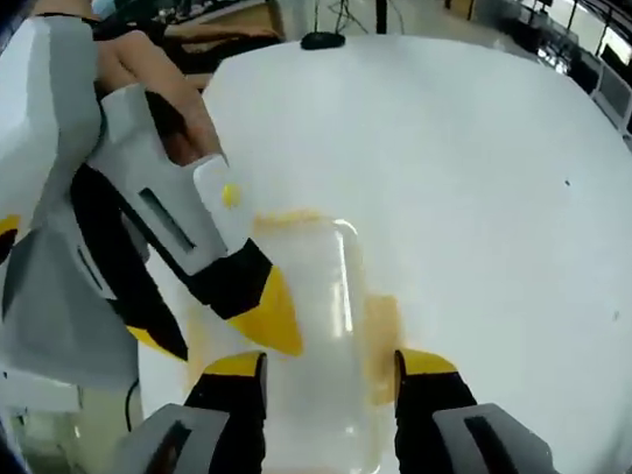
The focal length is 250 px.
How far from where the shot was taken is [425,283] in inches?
7.84

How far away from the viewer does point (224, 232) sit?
0.230 ft

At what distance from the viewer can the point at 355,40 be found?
437 millimetres

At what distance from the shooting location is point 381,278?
207mm

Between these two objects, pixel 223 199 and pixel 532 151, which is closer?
pixel 223 199

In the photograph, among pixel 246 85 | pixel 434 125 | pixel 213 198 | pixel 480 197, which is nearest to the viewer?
pixel 213 198

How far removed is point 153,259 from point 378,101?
0.367 meters

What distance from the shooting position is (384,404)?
161mm

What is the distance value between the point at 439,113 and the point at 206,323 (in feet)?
1.283

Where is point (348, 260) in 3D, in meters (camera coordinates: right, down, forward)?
(0.029, 0.021, 0.219)

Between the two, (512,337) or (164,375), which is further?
(164,375)

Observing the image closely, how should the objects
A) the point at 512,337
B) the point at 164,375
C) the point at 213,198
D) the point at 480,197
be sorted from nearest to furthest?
the point at 213,198 → the point at 512,337 → the point at 164,375 → the point at 480,197

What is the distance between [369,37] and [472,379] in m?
0.667

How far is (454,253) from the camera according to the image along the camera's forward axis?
0.676ft

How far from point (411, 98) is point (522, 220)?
9.32 inches

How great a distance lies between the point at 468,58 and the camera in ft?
1.242

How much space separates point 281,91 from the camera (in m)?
0.353

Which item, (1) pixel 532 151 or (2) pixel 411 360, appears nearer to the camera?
(2) pixel 411 360

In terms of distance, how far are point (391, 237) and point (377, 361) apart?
0.113 metres

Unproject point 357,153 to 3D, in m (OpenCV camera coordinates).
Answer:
(0.047, -0.097, 0.271)

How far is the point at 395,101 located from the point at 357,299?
285 millimetres

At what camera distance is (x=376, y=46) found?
1.352ft

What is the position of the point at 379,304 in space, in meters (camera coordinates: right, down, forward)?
(0.053, 0.057, 0.198)
